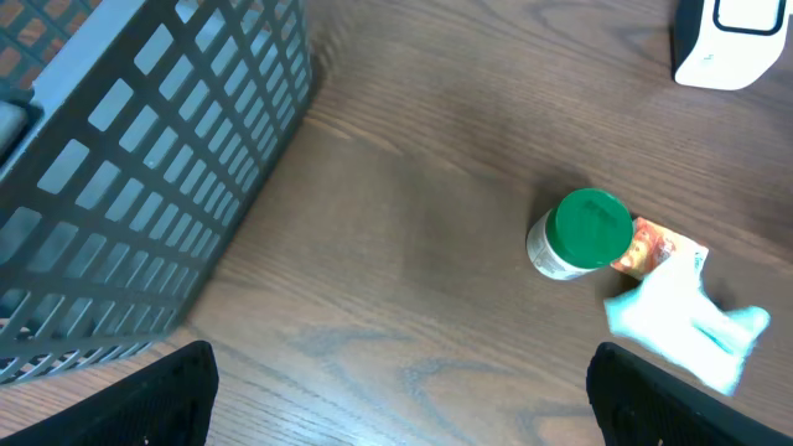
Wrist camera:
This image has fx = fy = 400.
- left/right distance from the fingertips to the pale green toilet tissue pack
- 24.0 centimetres right.
- Sideways, where's the jar compared to the fingertips?
- 14.8 centimetres right.
- fingertips to the jar, forward component along the tool axis only?
- About 22.2 centimetres.
- In the direction the fingers point, how far is the pale green toilet tissue pack ahead of the jaws?
- About 21.8 centimetres.
